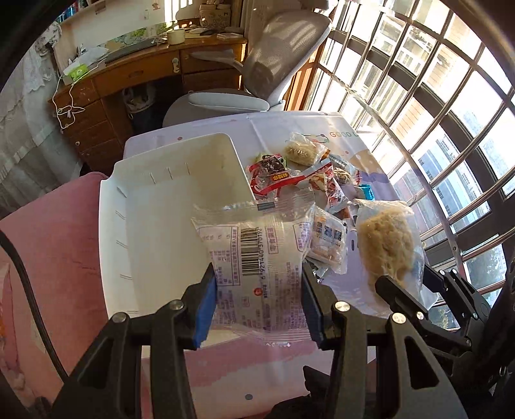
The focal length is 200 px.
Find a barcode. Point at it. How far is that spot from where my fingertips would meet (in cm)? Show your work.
Where the fingertips would meet: pixel (256, 270), depth ~ 13.1 cm
Barcode: pixel (249, 242), depth ~ 10.7 cm
Forward = object depth - fingertip depth = 10.7 - 13.1 = -2.4 cm
Right of the fingertips ~ -0.3 cm
Down from the fingertips ~ -2.2 cm
Total distance = sqrt(forward**2 + right**2 + down**2) = sqrt((-2.4)**2 + (-0.3)**2 + (-2.2)**2) = 3.3 cm
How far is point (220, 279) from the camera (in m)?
0.104
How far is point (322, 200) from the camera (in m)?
0.344
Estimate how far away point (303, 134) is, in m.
0.481
